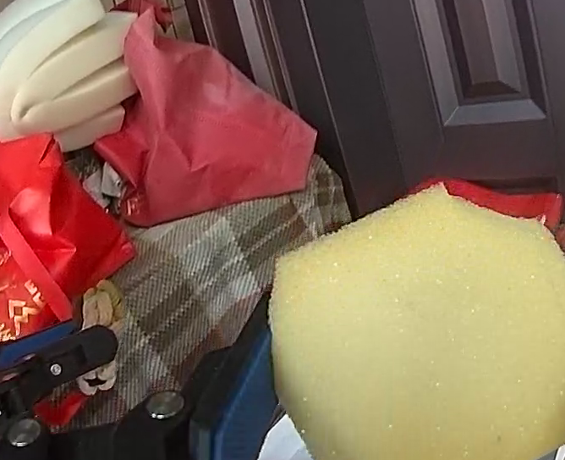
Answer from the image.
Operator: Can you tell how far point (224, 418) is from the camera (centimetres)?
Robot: 8.0 centimetres.
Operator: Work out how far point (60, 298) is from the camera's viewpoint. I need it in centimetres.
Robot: Somewhere near 56.2 centimetres.
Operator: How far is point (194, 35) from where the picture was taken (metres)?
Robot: Maybe 0.988 metres.
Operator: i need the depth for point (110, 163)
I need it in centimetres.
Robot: It's roughly 81.8 centimetres from the lens.
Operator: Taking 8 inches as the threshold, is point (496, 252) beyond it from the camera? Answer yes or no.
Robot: no
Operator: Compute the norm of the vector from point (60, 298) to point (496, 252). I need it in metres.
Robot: The distance is about 0.563 metres.
